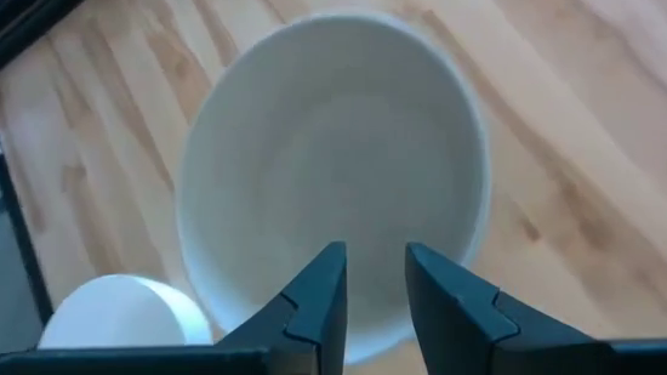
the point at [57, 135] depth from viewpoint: 0.476 m
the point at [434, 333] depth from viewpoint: 0.085 m
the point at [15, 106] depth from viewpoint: 0.508 m
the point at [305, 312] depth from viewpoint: 0.067 m
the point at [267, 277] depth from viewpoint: 0.238 m
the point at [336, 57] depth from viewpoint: 0.226 m
